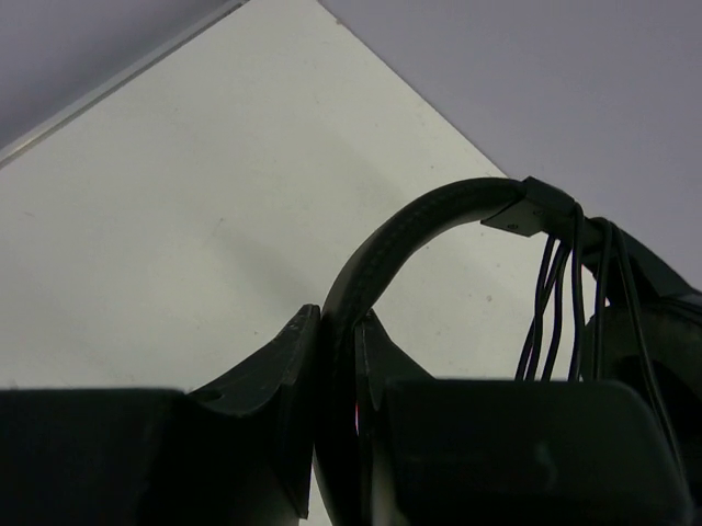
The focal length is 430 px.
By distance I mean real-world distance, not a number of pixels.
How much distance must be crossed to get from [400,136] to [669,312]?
1.369ft

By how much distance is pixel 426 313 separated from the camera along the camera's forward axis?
48.7 centimetres

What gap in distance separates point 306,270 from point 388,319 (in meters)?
0.105

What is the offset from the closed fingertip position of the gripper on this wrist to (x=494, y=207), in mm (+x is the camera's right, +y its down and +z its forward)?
(59, -39, 13)

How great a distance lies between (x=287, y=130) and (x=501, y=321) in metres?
0.338

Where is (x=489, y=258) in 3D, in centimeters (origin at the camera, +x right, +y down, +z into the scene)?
(16.8, -1.3, 53.1)

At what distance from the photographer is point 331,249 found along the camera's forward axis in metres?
0.474

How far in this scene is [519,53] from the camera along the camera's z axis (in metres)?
0.445

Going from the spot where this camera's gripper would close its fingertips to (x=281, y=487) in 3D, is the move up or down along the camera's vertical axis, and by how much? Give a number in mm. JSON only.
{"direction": "down", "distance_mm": 20}

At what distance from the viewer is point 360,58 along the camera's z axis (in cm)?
55.2

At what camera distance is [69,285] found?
1.284 ft

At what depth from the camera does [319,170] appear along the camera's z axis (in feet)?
1.623

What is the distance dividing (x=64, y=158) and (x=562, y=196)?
452 mm

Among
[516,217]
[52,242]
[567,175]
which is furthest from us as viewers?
[567,175]

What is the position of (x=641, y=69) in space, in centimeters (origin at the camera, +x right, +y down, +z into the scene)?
(26.3, -18.3, 38.8)

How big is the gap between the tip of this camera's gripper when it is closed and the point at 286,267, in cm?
31.2

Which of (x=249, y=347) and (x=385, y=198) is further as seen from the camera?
(x=385, y=198)

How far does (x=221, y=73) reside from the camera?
490 mm

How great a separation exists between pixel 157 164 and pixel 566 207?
0.405 m

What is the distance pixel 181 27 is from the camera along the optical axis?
1.664ft

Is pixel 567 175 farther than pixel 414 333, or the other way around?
pixel 567 175

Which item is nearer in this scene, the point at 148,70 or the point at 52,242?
the point at 52,242

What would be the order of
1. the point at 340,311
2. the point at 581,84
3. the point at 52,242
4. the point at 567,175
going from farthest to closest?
the point at 567,175 → the point at 581,84 → the point at 52,242 → the point at 340,311

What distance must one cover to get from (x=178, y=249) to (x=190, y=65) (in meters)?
0.219

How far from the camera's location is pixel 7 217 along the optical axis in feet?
1.282

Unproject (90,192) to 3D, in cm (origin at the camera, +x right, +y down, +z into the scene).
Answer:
(-25.9, -7.5, 41.7)

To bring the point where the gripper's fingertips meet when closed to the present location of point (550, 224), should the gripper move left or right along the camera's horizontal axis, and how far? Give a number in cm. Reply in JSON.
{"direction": "right", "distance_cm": 8.9}
